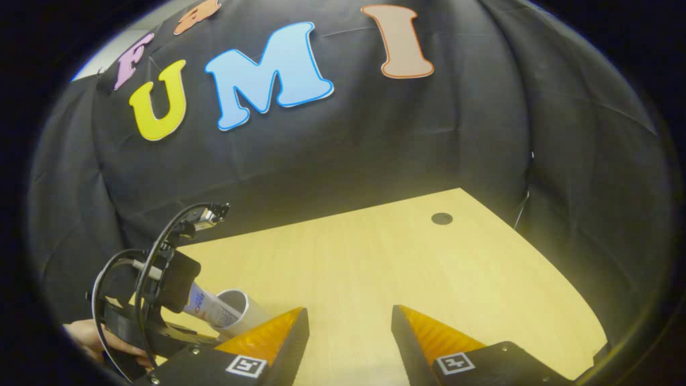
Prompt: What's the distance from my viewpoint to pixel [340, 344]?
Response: 10.1 in

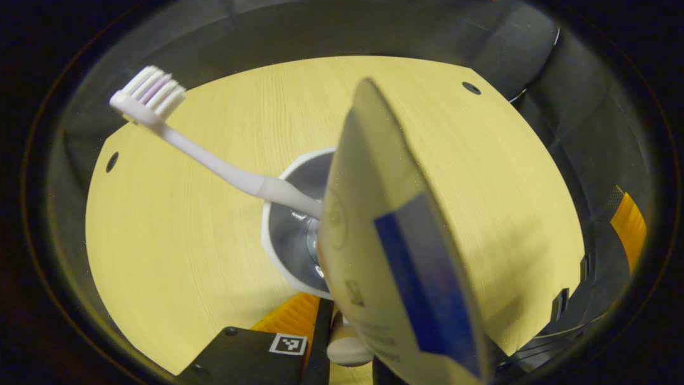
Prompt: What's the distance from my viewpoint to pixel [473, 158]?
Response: 10.8 in

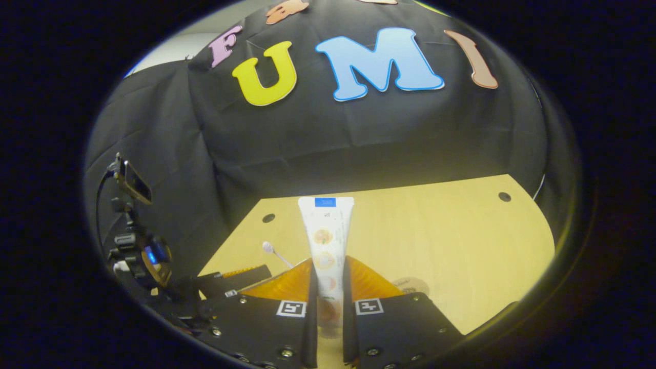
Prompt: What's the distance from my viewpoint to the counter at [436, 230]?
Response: 13.7 in

